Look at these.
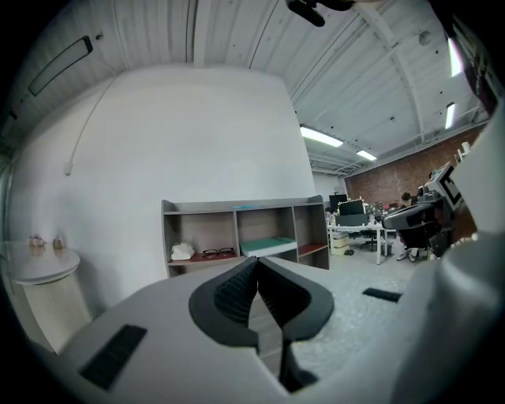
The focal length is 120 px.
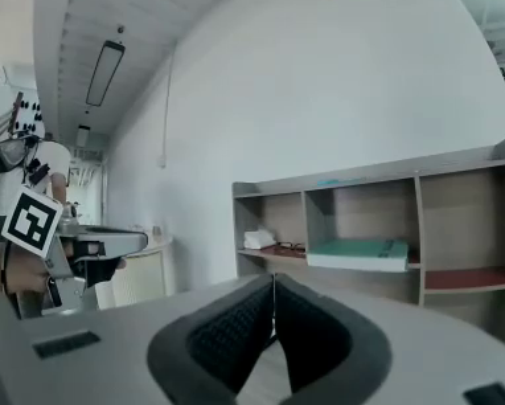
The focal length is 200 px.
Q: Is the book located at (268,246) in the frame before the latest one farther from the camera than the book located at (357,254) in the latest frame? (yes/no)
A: yes
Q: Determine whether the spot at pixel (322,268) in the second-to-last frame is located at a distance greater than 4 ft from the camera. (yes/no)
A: no
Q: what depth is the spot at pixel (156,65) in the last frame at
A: ~6.1 ft
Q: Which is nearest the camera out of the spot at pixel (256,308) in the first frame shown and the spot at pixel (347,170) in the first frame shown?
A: the spot at pixel (256,308) in the first frame shown
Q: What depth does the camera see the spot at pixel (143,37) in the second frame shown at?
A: ~4.7 ft
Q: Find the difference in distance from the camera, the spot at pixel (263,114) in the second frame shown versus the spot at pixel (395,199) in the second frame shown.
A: ~1.1 ft
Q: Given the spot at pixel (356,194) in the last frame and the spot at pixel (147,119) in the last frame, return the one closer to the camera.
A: the spot at pixel (356,194) in the last frame
